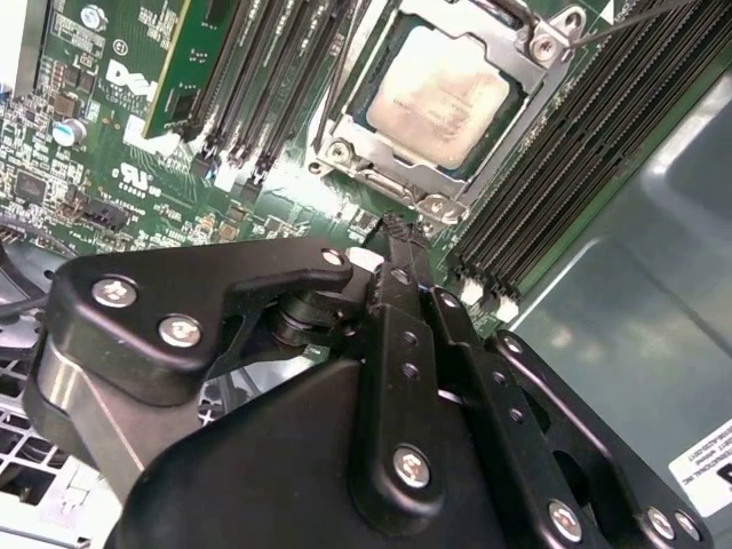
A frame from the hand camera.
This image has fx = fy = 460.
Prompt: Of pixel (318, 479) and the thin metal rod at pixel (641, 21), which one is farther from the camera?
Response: The thin metal rod at pixel (641, 21) sits farther back.

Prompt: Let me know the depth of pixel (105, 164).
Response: Depth: 18.6 cm.

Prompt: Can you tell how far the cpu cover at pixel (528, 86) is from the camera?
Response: The camera is 16.6 cm from the cpu cover at pixel (528, 86).

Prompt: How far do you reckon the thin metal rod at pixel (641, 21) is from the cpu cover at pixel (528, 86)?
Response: Around 4.4 cm, point to point.

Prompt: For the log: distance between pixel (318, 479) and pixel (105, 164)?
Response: 17.6 cm or so.

